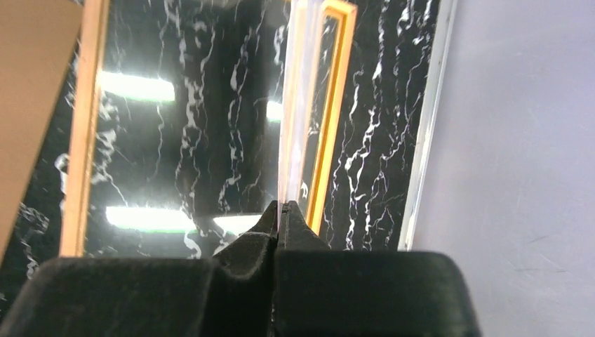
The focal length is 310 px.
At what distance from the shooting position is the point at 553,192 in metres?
0.419

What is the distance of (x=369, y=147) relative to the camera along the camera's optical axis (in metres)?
0.523

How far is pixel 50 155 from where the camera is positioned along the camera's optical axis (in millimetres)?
345

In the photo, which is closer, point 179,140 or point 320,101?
point 179,140

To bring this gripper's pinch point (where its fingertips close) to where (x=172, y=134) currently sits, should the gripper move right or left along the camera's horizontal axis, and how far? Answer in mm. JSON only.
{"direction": "left", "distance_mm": 156}

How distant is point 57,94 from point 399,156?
0.507 m

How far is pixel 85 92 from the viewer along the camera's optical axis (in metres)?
0.347

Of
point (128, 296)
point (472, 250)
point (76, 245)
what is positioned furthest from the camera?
point (472, 250)

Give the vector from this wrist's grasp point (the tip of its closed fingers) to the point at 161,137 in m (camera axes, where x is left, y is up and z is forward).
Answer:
(0.168, 0.061, 0.240)

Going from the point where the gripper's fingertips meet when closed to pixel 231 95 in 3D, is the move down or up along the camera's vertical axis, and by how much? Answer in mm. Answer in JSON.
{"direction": "up", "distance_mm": 122}

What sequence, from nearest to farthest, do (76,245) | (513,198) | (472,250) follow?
(76,245)
(513,198)
(472,250)

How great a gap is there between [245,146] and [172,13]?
18.9 centimetres

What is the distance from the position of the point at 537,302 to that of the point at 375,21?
19.13 inches

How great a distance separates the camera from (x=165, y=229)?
16.06 inches

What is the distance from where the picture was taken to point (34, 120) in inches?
13.12

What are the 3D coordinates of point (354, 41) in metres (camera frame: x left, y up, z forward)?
(-0.090, 0.206, 0.481)

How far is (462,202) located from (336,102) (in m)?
0.298

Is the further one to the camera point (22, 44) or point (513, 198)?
point (513, 198)

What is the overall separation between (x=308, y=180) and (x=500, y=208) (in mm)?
312

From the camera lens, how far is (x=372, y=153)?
1.731ft

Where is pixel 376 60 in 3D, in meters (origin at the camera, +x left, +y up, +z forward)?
(-0.130, 0.185, 0.503)

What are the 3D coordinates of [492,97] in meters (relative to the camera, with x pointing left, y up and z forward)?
(-0.329, 0.126, 0.510)

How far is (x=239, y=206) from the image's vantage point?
0.445 m

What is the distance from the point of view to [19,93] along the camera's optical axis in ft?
1.067

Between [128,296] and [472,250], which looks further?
[472,250]

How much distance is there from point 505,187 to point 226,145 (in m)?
0.436

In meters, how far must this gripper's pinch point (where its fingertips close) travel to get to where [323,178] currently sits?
0.332
